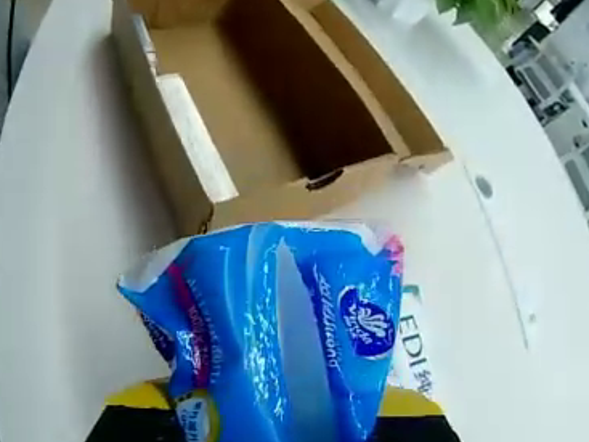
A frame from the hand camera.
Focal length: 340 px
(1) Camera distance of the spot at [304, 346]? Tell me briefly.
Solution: 7.8 centimetres.
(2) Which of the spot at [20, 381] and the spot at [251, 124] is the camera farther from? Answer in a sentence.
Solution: The spot at [251, 124] is farther.
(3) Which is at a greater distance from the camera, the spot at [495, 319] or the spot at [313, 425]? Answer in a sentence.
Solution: That's the spot at [495, 319].
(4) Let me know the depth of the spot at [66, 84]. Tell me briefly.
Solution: Estimated at 25.4 centimetres.
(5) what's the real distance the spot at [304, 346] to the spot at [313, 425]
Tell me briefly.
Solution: Roughly 2.0 centimetres.
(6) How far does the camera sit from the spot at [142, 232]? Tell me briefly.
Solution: Roughly 23.3 centimetres.
